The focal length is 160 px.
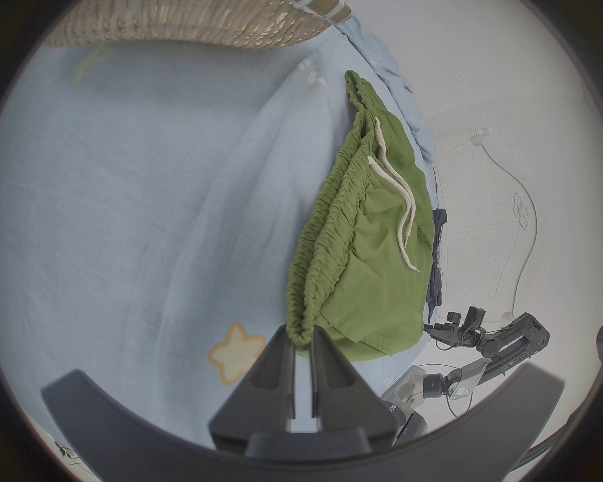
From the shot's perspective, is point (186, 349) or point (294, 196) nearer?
point (186, 349)

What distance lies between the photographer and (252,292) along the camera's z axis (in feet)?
0.29

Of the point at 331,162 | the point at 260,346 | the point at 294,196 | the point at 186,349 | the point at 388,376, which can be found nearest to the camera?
the point at 186,349

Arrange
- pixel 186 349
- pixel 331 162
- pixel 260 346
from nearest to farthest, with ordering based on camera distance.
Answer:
pixel 186 349, pixel 260 346, pixel 331 162

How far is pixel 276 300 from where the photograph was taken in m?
0.10

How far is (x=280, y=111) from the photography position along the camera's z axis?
0.342 ft

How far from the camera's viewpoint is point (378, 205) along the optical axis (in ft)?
0.47

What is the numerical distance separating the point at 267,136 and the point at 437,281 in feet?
2.51

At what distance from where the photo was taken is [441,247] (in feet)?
2.61

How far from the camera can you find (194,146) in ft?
0.23

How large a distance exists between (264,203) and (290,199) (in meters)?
0.02

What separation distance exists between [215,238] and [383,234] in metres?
0.14

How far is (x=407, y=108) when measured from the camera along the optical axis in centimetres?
47.9

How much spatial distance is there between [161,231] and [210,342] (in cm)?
6.0

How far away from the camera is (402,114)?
1.632 ft

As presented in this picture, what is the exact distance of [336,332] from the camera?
0.11 m

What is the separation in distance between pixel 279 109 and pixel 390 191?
13.4 cm

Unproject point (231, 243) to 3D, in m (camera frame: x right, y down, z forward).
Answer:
(-0.036, 0.001, 0.082)

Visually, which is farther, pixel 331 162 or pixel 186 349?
pixel 331 162

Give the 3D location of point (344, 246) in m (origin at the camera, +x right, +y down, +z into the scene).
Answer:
(0.029, 0.003, 0.107)

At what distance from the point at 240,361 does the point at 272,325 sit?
2.9cm

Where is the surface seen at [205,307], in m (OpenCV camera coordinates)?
(-0.047, 0.033, 0.070)
